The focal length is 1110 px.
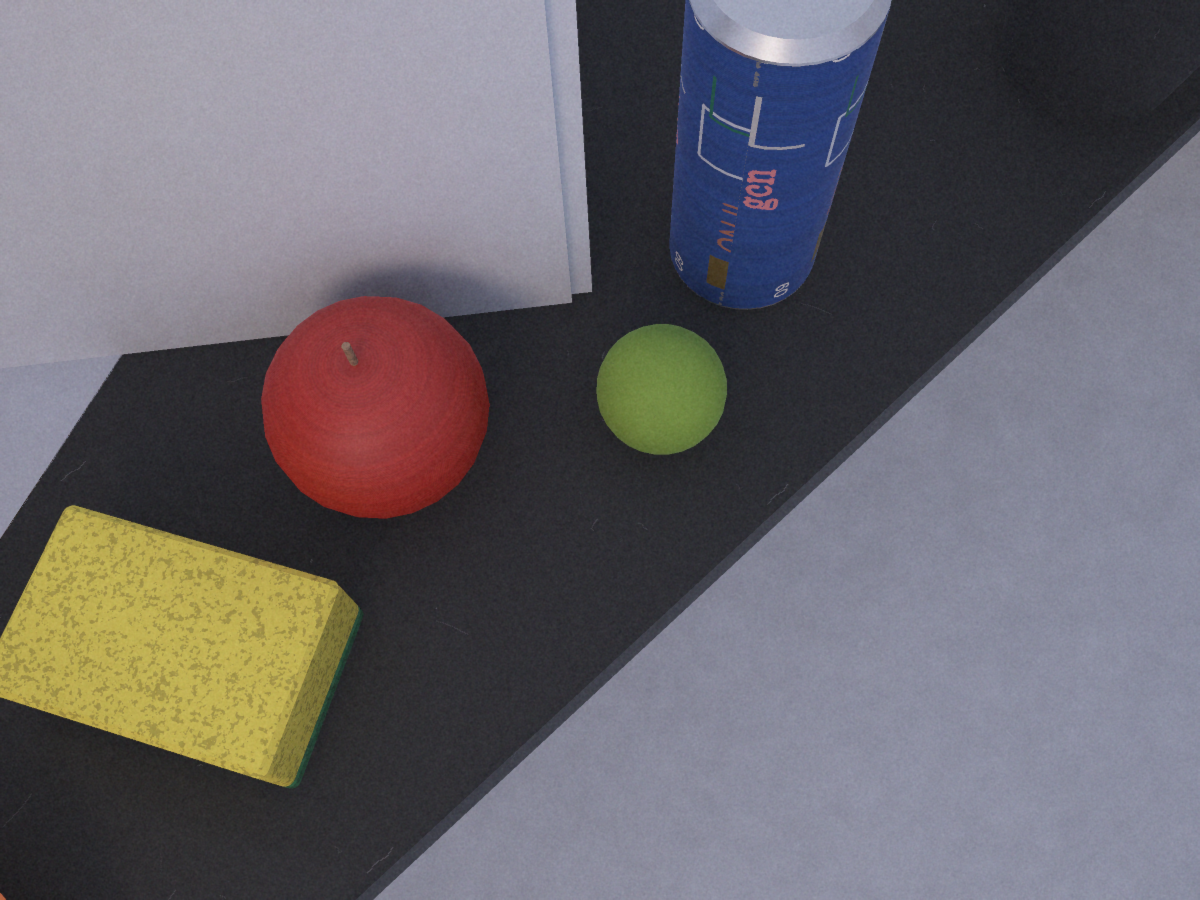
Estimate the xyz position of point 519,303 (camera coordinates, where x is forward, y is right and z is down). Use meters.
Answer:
(0.396, -0.029, -0.052)

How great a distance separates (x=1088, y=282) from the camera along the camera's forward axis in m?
1.186

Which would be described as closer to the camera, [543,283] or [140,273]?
[140,273]

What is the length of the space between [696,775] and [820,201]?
0.761 metres

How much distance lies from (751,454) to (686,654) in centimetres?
69.8

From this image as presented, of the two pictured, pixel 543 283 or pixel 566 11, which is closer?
pixel 566 11

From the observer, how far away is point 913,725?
1019 millimetres

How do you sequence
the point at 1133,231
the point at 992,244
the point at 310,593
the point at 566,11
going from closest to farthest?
the point at 566,11
the point at 310,593
the point at 992,244
the point at 1133,231

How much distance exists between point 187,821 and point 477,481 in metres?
0.138

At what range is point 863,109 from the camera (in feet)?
1.409

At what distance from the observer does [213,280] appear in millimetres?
359

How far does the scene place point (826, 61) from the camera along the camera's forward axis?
0.278m

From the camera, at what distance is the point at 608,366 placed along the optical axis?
1.158ft

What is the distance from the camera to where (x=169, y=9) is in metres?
0.253

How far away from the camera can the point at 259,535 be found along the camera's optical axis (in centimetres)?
37.0

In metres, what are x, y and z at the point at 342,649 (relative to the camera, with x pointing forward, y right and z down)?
(0.346, -0.080, 0.062)

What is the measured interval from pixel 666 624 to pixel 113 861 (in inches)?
7.36

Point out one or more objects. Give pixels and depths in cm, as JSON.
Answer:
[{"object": "sponge", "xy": [179, 645], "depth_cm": 32.1}]
